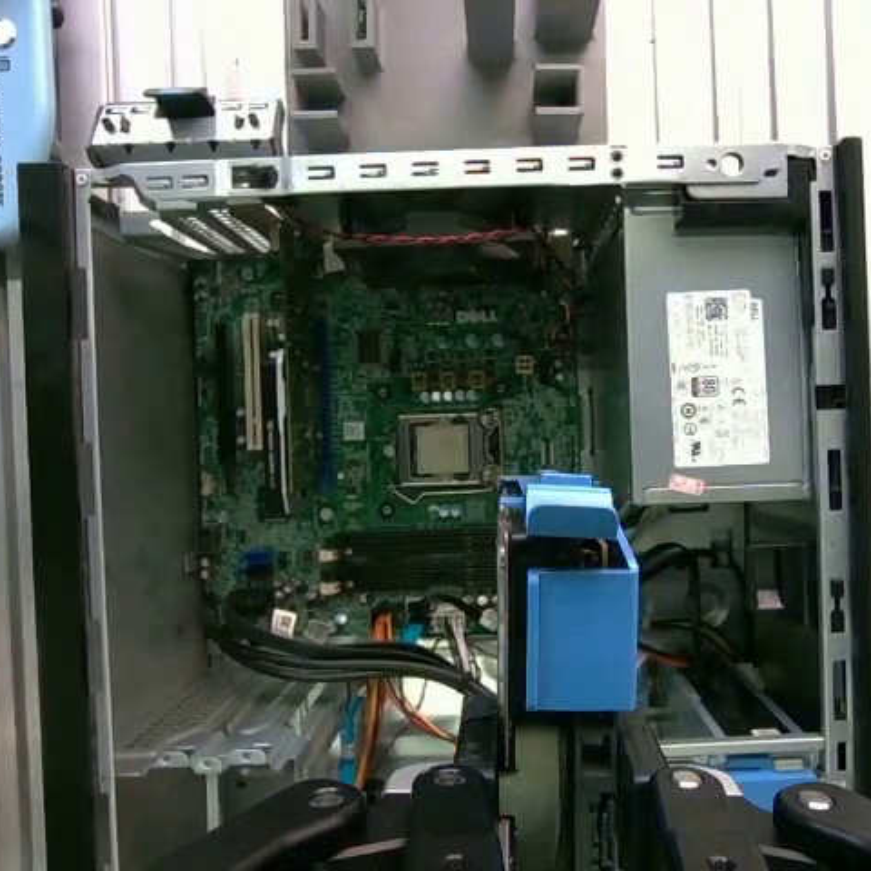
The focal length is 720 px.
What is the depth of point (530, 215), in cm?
32.8
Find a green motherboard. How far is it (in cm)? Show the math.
Pixel: (372, 398)
Edges: (199, 437), (578, 425)
Apparent size = sqrt((578 - 199)^2 + (437 - 425)^2) = 379 px
True size ≈ 24.1 cm
Depth = focal length * true size / apparent size = 720 * 24.1 / 379 = 45.8 cm
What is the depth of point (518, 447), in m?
0.457
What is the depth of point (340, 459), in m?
0.456
